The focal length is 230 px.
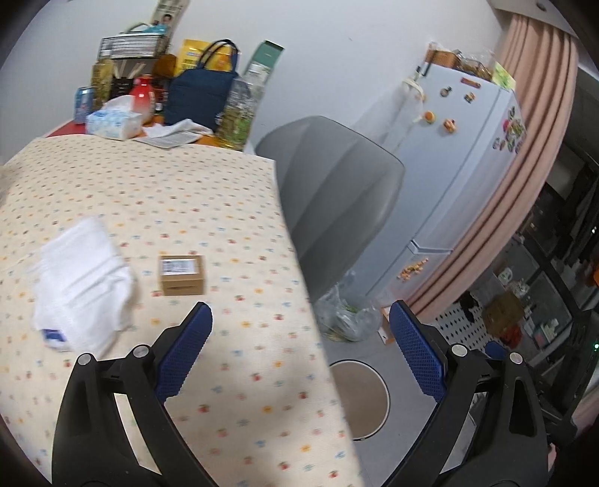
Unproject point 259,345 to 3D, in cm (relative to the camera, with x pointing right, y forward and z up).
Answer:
(-3.9, 20.5, -10.3)

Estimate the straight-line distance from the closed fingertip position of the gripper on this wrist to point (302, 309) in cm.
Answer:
13.9

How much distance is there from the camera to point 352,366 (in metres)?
0.59

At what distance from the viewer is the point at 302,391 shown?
0.18m

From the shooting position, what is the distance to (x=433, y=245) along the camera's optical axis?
3.243 feet

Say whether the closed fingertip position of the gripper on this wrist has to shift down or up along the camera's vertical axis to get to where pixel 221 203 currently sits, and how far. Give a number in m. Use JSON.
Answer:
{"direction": "up", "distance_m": 0.093}

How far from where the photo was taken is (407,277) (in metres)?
1.10

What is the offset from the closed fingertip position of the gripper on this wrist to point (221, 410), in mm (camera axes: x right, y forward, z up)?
(-63, 11, -103)

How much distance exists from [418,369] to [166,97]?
29.54 inches

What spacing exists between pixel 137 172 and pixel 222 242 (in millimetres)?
228

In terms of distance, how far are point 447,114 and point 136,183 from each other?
1151mm

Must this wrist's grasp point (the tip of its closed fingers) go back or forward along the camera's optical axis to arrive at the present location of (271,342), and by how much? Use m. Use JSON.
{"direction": "forward", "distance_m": 0.082}

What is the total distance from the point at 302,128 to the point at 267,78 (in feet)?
1.16

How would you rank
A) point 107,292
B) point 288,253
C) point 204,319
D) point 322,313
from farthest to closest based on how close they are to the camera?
point 322,313 > point 288,253 > point 107,292 > point 204,319

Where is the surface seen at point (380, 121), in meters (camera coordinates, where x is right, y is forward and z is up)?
(0.421, 1.028, 0.613)

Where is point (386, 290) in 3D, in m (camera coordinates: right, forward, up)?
(0.456, 1.131, -0.267)

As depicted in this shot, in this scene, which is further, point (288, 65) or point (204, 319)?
point (288, 65)

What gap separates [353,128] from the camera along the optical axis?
1.05 metres

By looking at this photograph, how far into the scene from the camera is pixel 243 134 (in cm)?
54.8

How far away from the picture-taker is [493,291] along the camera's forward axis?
2024 millimetres

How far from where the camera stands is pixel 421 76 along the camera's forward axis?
84.5 cm

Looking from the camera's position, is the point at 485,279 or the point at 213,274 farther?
the point at 485,279

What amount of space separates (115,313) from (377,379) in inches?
26.45

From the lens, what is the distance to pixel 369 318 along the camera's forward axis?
0.99m

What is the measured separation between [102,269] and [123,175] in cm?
26.2

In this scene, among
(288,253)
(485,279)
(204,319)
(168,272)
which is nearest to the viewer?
(204,319)

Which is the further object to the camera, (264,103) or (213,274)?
(264,103)
